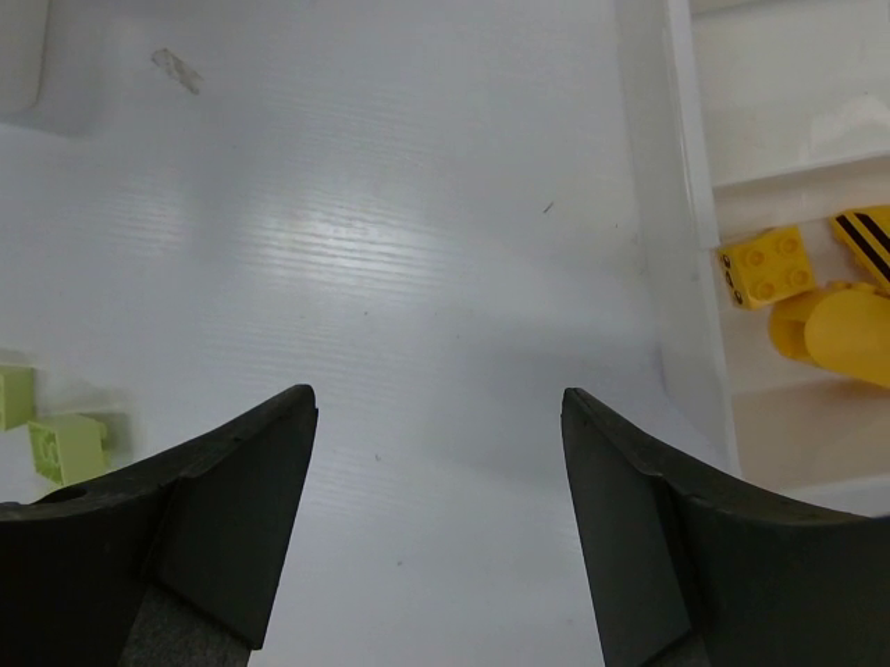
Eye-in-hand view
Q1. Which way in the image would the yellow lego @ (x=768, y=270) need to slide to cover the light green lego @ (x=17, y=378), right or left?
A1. left

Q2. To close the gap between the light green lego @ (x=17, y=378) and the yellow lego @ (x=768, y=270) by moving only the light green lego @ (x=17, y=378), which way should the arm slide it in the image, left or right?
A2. right

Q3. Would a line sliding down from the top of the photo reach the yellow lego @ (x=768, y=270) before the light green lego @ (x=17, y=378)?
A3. yes

